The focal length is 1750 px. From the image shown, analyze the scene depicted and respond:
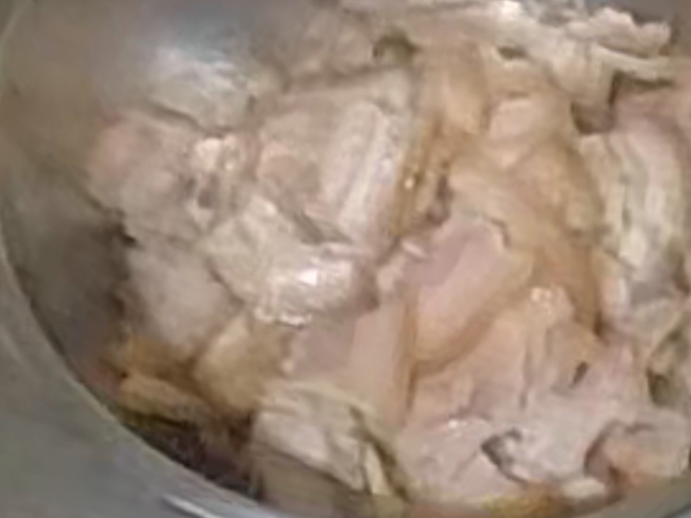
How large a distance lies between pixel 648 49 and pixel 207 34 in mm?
159

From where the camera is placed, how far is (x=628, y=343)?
0.538 metres

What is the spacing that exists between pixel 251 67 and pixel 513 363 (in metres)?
0.165

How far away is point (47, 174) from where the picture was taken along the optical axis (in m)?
0.636

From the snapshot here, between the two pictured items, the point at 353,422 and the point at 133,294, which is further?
the point at 133,294

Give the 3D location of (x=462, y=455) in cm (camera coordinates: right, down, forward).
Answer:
(3.7, 6.2, 55.1)

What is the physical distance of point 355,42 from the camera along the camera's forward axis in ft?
2.051

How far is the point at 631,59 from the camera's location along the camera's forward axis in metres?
0.616

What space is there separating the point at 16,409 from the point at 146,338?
0.050 m

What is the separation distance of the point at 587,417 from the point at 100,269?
175 mm

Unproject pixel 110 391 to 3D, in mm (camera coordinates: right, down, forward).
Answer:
(-75, 43, 575)

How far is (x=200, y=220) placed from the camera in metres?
0.570

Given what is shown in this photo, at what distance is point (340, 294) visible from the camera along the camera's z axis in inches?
22.01

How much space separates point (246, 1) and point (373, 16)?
4.9 centimetres

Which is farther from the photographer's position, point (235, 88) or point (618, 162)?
point (235, 88)

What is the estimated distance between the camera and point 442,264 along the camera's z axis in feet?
1.793

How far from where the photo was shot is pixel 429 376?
1.758 ft

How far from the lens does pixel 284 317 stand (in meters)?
0.561

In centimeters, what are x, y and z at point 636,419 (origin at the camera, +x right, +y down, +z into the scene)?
(9.0, 5.0, 53.9)

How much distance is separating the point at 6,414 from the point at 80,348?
1.65 inches

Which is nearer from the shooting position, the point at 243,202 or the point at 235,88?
the point at 243,202
